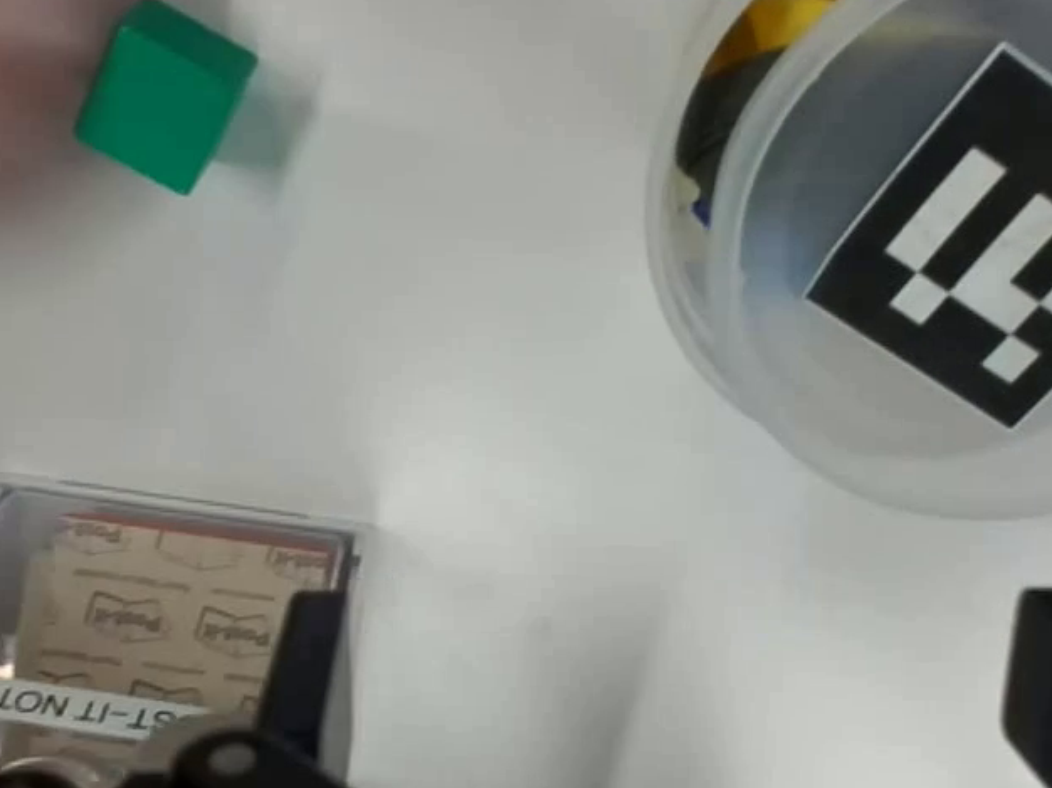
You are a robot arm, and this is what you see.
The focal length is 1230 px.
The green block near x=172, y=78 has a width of 3.0 cm.
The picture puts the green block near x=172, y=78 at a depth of 27.5 cm.
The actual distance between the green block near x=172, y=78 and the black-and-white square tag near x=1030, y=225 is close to 18.3 cm.
